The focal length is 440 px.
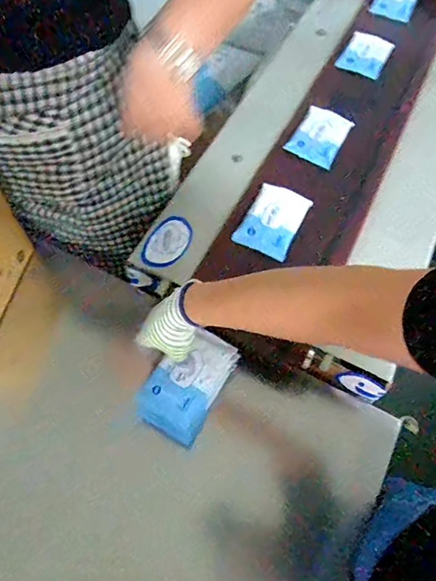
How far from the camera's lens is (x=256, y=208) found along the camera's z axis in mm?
748

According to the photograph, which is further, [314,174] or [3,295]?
[314,174]

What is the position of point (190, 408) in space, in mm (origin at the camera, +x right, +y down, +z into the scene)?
(-39, 167, 618)

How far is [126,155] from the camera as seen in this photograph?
0.698 meters

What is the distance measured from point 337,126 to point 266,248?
1.201ft

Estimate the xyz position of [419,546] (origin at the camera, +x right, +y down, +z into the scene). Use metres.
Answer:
(0.224, 0.284, 0.489)

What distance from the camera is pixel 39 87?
0.576 meters

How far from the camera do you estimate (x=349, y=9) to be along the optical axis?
1381 mm

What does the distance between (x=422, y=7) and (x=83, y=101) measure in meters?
1.459

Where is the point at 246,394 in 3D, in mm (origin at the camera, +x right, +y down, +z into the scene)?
(61, 224, 947)

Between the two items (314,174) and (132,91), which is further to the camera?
(314,174)

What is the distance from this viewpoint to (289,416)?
0.922 m

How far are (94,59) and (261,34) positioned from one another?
3.909 ft

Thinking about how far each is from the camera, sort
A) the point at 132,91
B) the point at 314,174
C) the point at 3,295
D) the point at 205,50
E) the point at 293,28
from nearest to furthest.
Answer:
the point at 205,50, the point at 132,91, the point at 3,295, the point at 314,174, the point at 293,28

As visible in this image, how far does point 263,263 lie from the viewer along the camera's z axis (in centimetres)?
71.5

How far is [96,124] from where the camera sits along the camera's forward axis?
63.9 cm

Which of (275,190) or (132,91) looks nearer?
(132,91)

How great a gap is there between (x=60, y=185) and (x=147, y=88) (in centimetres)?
20.0

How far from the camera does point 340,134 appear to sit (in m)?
0.892

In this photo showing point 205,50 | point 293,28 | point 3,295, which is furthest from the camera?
point 293,28

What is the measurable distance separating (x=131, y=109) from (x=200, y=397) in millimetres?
441

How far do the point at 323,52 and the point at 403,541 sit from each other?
144.1 cm

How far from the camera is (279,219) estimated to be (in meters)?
0.739
